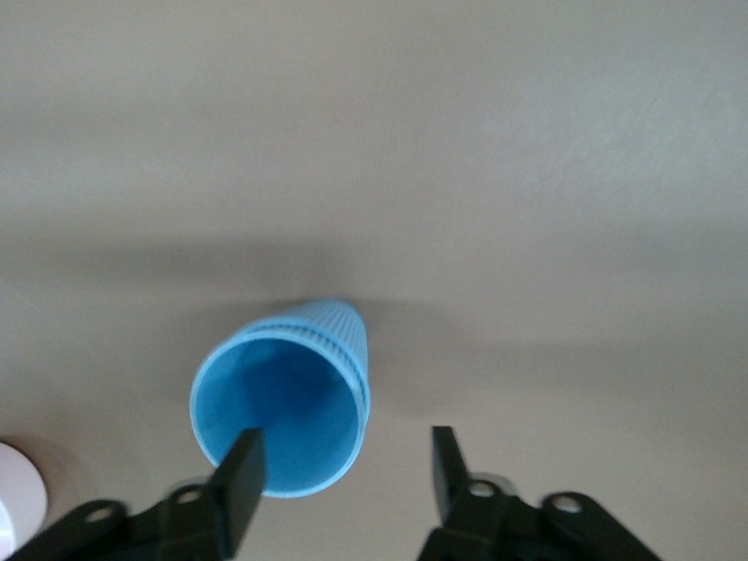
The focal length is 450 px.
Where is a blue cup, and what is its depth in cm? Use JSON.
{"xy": [286, 376], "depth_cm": 31.3}
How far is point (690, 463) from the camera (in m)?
0.330
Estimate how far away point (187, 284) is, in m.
0.338
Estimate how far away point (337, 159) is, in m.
0.310
